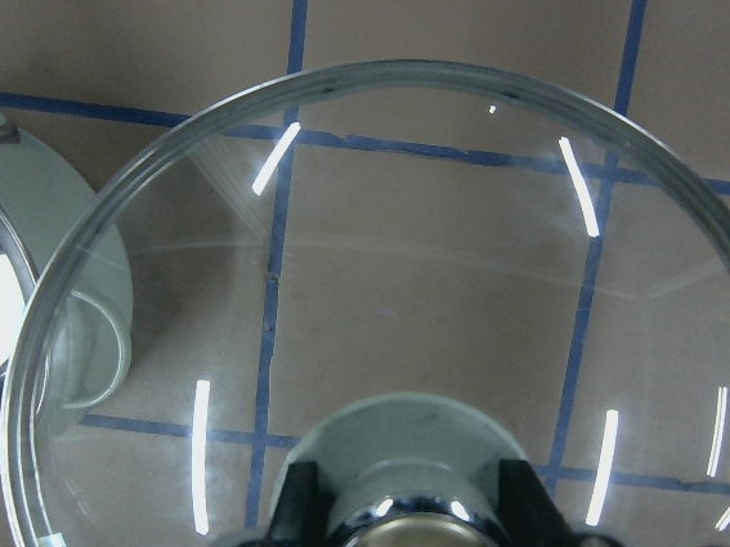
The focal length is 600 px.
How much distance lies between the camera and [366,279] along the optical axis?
0.451 meters

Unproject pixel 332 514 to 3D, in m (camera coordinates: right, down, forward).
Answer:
(-0.007, 0.055, 0.137)

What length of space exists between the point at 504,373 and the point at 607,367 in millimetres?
79

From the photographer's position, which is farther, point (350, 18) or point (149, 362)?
point (149, 362)

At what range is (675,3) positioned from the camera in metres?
0.415

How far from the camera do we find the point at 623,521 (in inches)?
19.09

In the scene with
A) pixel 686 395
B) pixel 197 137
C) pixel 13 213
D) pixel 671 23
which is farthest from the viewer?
pixel 686 395

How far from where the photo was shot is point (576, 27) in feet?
1.373

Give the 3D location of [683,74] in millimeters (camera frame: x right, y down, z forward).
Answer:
(225, -141, 424)

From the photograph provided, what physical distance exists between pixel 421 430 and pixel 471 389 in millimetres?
329

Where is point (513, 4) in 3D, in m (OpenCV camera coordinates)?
(0.102, -0.186, 0.416)

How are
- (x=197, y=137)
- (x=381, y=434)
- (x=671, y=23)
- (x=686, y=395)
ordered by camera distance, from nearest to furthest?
(x=381, y=434) < (x=197, y=137) < (x=671, y=23) < (x=686, y=395)

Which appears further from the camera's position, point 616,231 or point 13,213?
point 616,231

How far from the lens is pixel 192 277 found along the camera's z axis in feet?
1.479

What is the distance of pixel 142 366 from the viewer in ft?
1.521

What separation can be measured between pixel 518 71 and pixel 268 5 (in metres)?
0.181

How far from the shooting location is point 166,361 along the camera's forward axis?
463mm

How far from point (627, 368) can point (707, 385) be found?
2.49 inches

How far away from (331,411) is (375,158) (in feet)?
0.648

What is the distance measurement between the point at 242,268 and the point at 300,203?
0.215ft

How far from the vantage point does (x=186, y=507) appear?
1.547 feet

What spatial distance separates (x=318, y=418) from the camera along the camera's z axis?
0.471 metres

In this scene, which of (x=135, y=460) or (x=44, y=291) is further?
(x=135, y=460)
